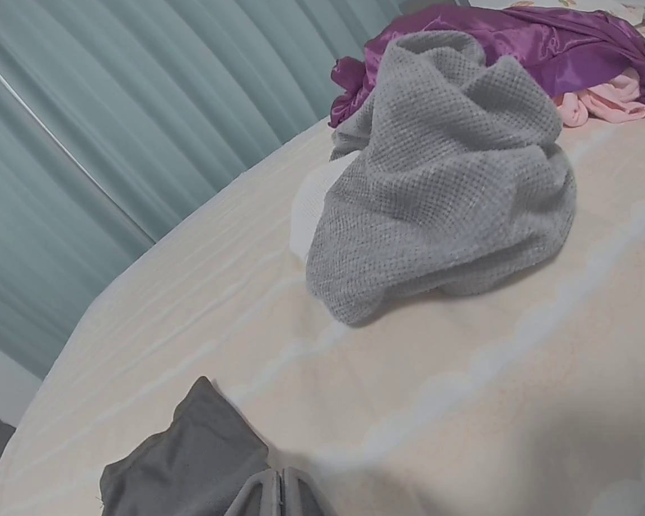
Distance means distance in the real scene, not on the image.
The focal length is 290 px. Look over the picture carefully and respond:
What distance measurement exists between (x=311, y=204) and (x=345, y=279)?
0.398 ft

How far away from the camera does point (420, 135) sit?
0.498 feet

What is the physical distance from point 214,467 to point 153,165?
1.43m

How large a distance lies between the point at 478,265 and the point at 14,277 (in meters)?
2.26

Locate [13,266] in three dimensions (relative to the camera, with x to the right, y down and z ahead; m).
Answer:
(-1.873, -0.067, 1.191)

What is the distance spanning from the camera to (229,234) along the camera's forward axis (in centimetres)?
47.3

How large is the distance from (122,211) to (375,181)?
151.3 cm

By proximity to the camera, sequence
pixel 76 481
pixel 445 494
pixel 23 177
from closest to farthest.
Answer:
pixel 445 494, pixel 76 481, pixel 23 177

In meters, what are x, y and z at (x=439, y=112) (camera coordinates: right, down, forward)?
(0.060, -0.075, 0.144)

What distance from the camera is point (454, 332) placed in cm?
13.4

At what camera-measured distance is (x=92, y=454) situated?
192 mm

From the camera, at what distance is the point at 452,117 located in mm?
143

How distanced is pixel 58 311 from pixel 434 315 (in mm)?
2143

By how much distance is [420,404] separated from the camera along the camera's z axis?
0.374 feet

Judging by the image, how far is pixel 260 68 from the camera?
3.876ft

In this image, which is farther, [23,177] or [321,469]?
[23,177]

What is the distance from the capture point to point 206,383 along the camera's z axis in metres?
0.18

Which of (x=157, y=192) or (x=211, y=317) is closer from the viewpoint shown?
(x=211, y=317)

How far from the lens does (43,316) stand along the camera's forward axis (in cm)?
136.2

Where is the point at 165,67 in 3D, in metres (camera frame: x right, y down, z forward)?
(-0.630, -0.865, 1.073)

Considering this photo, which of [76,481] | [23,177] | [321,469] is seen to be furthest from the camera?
[23,177]

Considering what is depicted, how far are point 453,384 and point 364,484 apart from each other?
0.06 m

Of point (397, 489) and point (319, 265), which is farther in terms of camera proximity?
point (319, 265)
